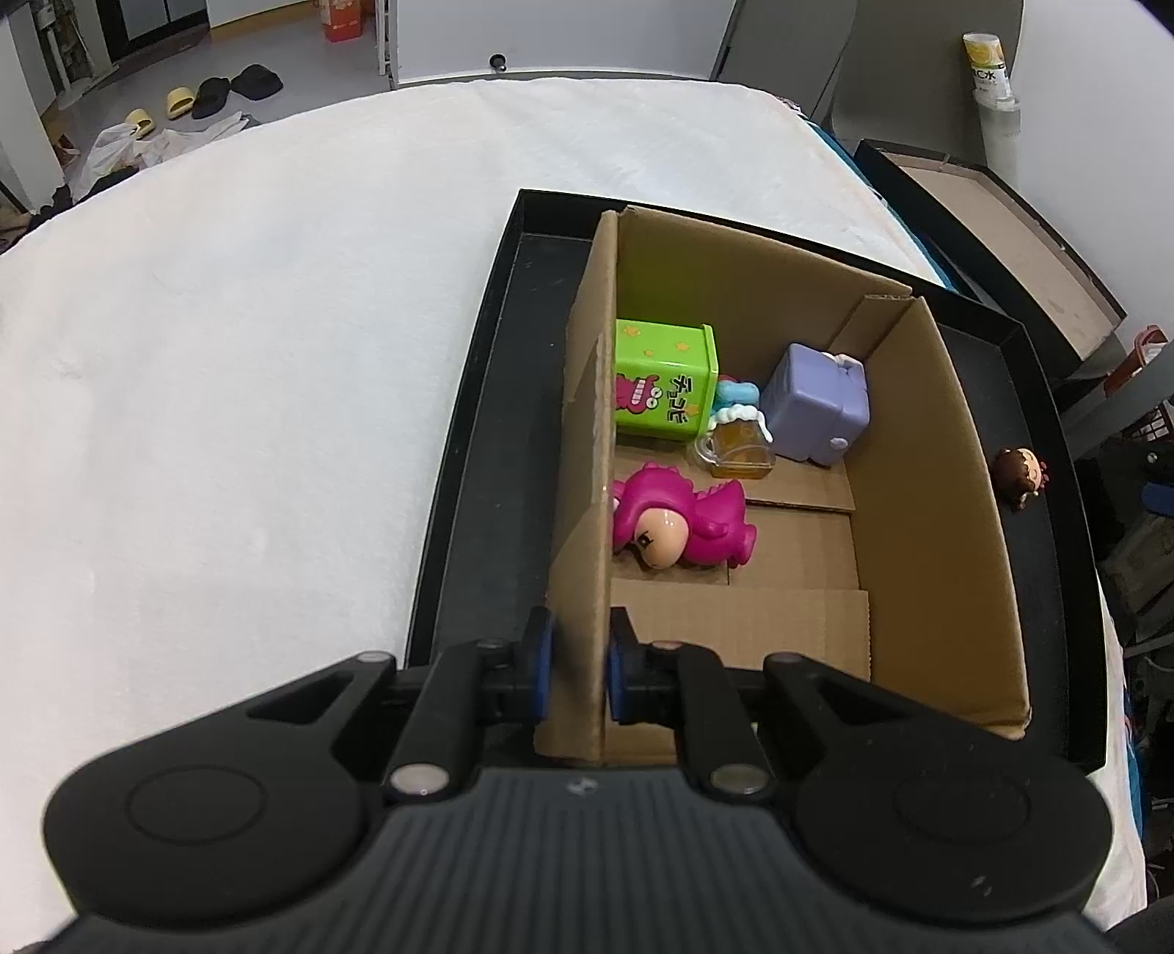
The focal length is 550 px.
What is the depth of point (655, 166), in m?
0.375
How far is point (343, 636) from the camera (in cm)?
21.2
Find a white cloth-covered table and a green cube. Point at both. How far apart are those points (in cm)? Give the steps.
White cloth-covered table: at (257, 332), depth ~ 27.0 cm
Green cube: at (660, 380), depth ~ 21.5 cm
Difference in the image plane ~ 22.5 cm
Depth difference = 27.0 - 21.5 = 5.5 cm
Total distance = sqrt(difference in the image plane**2 + depth difference**2) = sqrt(22.5**2 + 5.5**2) = 23.2 cm
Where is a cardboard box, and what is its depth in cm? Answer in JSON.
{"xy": [932, 515], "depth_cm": 19.4}
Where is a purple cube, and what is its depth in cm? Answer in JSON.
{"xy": [815, 404], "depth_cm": 23.0}
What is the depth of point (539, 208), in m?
0.313
